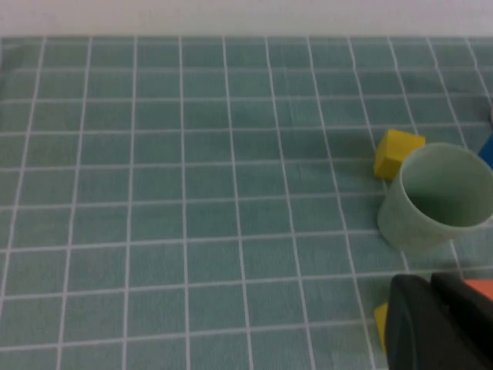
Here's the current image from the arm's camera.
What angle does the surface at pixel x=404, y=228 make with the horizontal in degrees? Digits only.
80
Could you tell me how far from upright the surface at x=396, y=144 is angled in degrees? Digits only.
88
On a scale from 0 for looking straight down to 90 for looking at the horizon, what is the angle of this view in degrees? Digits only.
31
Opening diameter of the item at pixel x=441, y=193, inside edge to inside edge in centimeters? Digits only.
7
